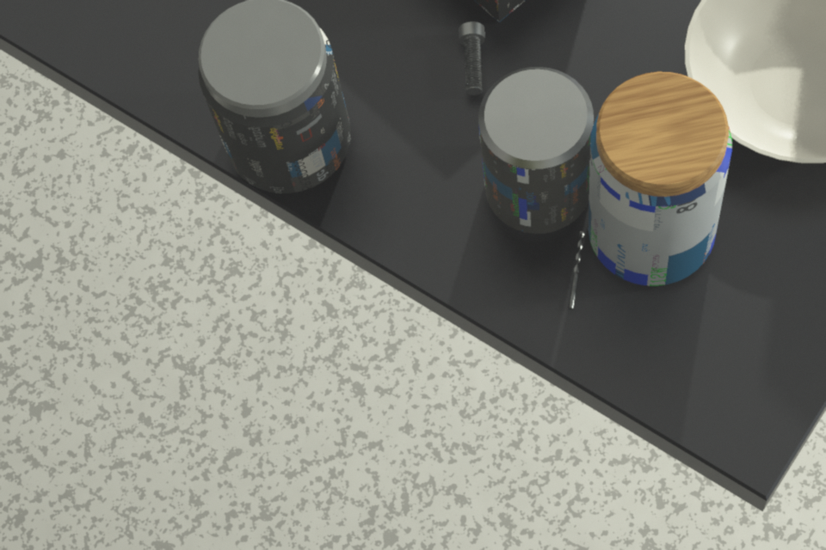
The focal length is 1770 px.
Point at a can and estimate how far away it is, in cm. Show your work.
Pixel: (536, 149)
Endpoints: (481, 150), (589, 150)
Size in the image = 589 - 481 = 108 px
True size: about 6.9 cm
Depth = focal length * true size / size in the image = 1770 * 6.9 / 108 = 113.1 cm
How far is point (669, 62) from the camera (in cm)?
126.1
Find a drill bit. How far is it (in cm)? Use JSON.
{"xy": [576, 272], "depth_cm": 120.2}
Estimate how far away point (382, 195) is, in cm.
123.9
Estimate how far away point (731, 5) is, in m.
1.246
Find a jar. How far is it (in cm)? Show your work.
Pixel: (657, 177)
Endpoints: (589, 177), (725, 180)
Size in the image = sqrt((725 - 589)^2 + (180 - 177)^2) = 136 px
True size: about 8.4 cm
Depth = focal length * true size / size in the image = 1770 * 8.4 / 136 = 109.3 cm
